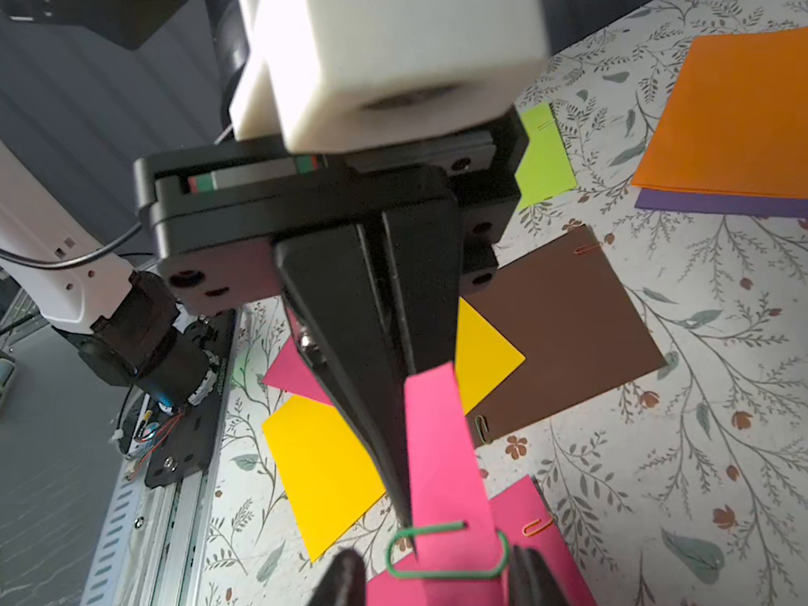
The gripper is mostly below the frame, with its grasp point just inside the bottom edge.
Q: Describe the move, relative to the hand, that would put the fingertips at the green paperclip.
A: Head 0.1 centimetres to the right, 0.5 centimetres up and 0.6 centimetres forward.
